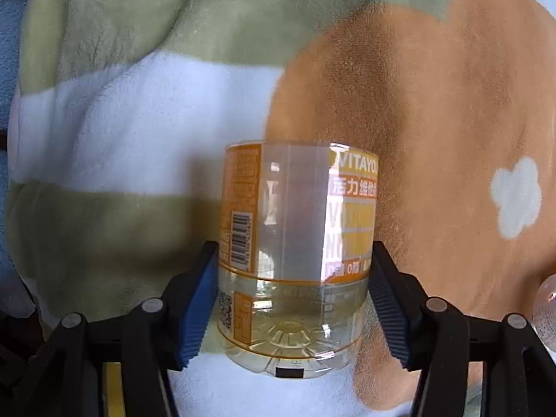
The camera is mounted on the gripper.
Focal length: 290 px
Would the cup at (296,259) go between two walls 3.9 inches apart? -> yep
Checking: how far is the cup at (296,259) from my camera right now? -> 82 millimetres
